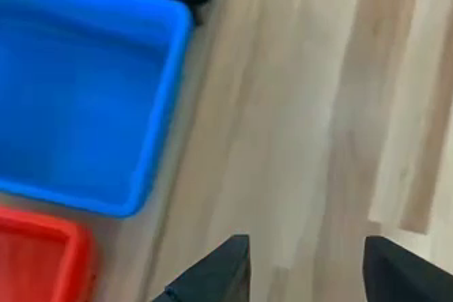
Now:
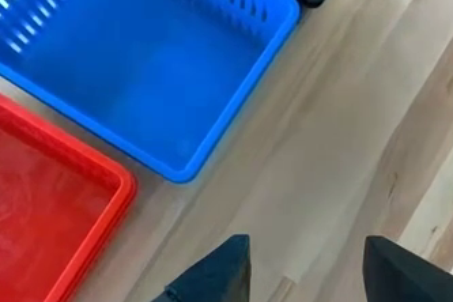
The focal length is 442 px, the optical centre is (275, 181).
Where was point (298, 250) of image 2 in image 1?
[281, 238]
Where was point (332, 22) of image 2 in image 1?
[242, 7]
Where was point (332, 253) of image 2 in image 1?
[314, 229]
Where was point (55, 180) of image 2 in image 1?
[22, 252]
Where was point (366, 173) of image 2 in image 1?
[322, 141]
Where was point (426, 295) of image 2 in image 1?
on the gripper
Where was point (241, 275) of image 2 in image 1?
on the gripper
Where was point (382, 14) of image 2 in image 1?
out of view
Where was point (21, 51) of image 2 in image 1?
out of view
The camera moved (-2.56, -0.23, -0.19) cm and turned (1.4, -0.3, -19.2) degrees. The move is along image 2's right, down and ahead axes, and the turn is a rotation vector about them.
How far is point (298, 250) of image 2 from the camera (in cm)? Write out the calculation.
Match in image 1: (281, 238)
Lens distortion: small
Corrected for the turn = (281, 238) rotated by (-1.4, 0.3, 19.2) degrees = (262, 248)
Parallax in x = 262 - 298 = -36 px
Pixels from centre = 262 - 275 = -13 px
Depth = (focal length * move right - pixels from centre * move ahead) / parallax = (442 * (-2.56) - (-13) * (-0.19)) / (-36) = (-1131.52 - 2.47) / (-36) = -1133.99 / (-36) = 31.5 cm
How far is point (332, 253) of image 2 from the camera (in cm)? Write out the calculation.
Match in image 1: (314, 229)
Lens distortion: small
Corrected for the turn = (314, 229) rotated by (-1.4, 0.3, 19.2) degrees = (297, 250)
Parallax in x = 297 - 332 = -35 px
Pixels from centre = 297 - 275 = 22 px
Depth = (focal length * move right - pixels from centre * move ahead) / parallax = (442 * (-2.56) - 22 * (-0.19)) / (-35) = (-1131.52 - (-4.18)) / (-35) = -1127.34 / (-35) = 32.2 cm
